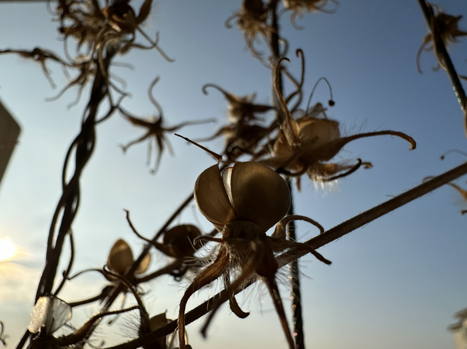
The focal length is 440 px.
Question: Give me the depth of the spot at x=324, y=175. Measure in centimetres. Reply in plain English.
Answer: The estimated depth of the spot at x=324, y=175 from the camera is 7.8 cm.

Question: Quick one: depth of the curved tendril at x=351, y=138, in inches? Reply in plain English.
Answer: The curved tendril at x=351, y=138 sits 2.7 in from the camera.

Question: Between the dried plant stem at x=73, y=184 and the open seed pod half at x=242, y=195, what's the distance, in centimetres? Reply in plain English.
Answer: The real-world distance between the dried plant stem at x=73, y=184 and the open seed pod half at x=242, y=195 is approximately 5.2 cm.

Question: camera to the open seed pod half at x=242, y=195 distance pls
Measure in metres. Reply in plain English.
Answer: In camera coordinates, the open seed pod half at x=242, y=195 has a depth of 0.050 m.

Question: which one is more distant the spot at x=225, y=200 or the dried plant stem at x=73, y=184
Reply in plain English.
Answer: As for the spot at x=225, y=200 and the dried plant stem at x=73, y=184, the farther away is the dried plant stem at x=73, y=184.

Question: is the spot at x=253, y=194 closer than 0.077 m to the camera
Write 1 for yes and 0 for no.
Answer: 1

